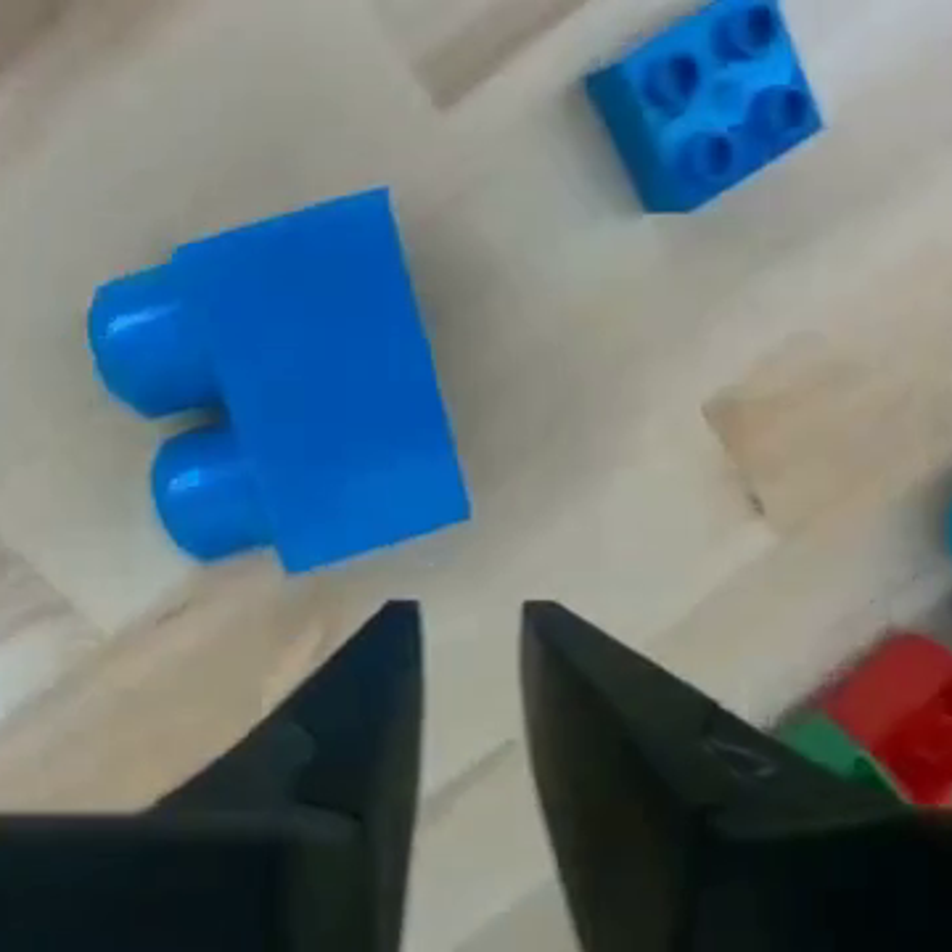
Which direction, left or right, must x grow across the image so that the tiny blue four-stud brick @ x=702, y=99 gets a smaller x than the chunky blue two-stud brick @ x=289, y=419?
Answer:
Left
In which direction, rightward or leftward from the camera, would a sideways sweep of the tiny blue four-stud brick @ x=702, y=99 bring it into contact with the chunky blue two-stud brick @ x=289, y=419?
Answer:
Leftward
